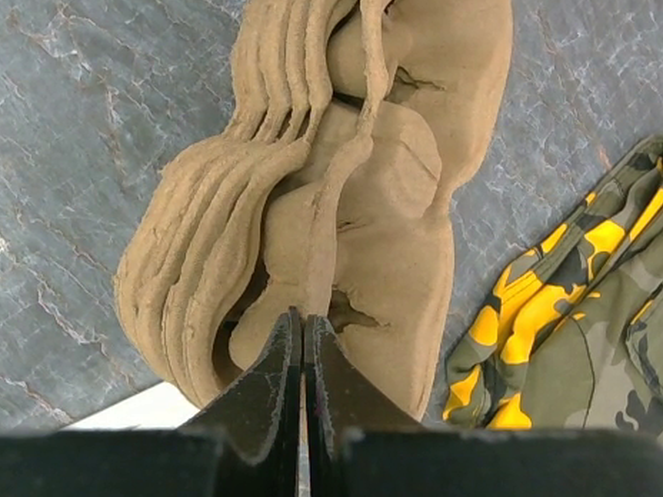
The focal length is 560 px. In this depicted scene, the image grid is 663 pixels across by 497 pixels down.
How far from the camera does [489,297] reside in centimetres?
38.6

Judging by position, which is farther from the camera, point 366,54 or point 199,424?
point 366,54

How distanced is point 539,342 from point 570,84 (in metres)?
0.179

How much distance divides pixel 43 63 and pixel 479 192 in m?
0.261

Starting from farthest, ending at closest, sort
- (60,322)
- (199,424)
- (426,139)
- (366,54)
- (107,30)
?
(60,322)
(107,30)
(426,139)
(366,54)
(199,424)

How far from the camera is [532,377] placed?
0.393m

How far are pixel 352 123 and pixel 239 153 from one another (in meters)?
0.041

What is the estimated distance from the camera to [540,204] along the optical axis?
393 mm

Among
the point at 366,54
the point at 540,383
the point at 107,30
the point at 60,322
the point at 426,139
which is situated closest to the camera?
the point at 366,54

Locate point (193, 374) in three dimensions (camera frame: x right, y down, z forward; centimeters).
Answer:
(-4.4, 4.0, 17.6)

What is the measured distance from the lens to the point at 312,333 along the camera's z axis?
0.426 feet

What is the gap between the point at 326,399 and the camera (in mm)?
90

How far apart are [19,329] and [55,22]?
146mm

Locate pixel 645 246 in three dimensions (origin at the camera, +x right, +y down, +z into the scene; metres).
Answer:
(0.229, -0.002, 0.413)

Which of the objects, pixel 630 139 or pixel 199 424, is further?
pixel 630 139

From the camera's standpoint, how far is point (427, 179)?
219mm

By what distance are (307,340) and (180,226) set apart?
8.2 centimetres

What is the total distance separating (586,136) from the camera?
1.298 feet

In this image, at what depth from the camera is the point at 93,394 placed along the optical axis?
29.2 centimetres

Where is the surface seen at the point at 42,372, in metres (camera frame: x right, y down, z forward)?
(-0.147, 0.063, 0.278)

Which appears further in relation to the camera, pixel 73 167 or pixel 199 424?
pixel 73 167

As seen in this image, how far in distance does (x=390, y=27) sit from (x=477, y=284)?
200 millimetres

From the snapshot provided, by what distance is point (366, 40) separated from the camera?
0.182 m
